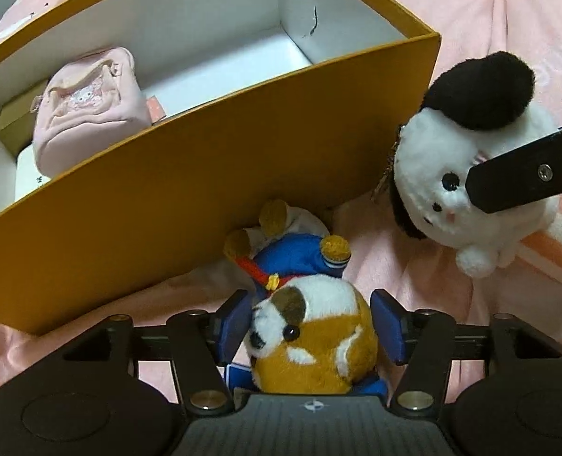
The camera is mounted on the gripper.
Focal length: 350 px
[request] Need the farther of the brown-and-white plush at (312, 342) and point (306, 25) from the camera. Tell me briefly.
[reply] point (306, 25)
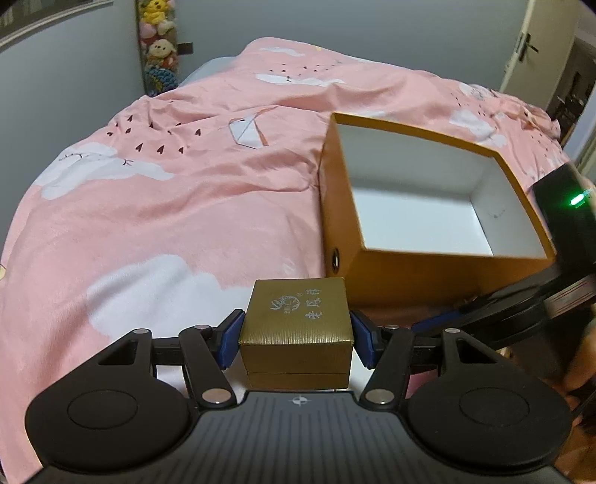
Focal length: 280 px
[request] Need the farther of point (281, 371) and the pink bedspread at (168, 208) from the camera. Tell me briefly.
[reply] the pink bedspread at (168, 208)
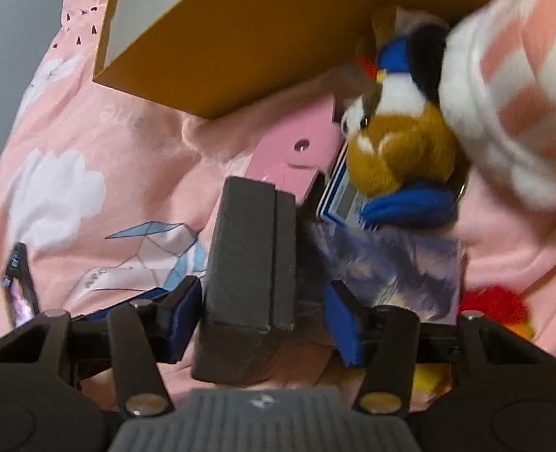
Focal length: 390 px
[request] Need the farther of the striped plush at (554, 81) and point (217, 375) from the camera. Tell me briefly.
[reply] point (217, 375)
